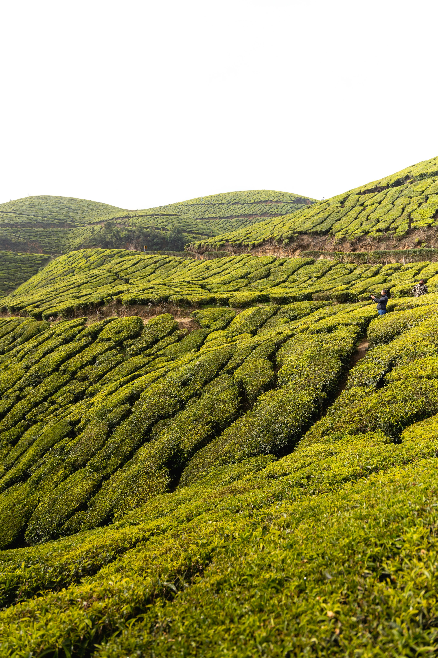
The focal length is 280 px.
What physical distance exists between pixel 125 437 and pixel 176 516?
269 inches

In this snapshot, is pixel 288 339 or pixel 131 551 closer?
pixel 131 551

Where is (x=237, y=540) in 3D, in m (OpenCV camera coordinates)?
(0.37, 4.10, 5.35)

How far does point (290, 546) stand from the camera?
15.7 ft

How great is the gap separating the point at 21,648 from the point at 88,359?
61.5 ft

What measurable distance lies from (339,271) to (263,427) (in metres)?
24.4

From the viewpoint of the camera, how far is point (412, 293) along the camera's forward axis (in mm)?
18688

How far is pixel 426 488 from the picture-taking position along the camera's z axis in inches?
203

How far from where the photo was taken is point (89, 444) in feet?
45.0

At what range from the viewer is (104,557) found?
616cm

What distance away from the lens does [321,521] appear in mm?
5199

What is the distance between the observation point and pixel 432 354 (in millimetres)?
10242

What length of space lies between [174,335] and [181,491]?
14028mm

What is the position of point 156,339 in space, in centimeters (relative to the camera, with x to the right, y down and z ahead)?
(-507, 86, 2231)

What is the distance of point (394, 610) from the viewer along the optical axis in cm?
320

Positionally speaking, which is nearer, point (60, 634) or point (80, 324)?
point (60, 634)

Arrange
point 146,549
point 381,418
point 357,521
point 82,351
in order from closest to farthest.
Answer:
point 357,521 < point 146,549 < point 381,418 < point 82,351

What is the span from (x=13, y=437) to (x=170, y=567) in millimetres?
16411

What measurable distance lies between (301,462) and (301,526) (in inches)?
126

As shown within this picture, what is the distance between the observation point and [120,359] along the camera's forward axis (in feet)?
67.8

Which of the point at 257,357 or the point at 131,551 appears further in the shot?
the point at 257,357

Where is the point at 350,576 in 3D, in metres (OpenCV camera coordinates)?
(1.82, 3.43, 3.83)

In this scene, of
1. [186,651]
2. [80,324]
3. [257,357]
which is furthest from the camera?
[80,324]
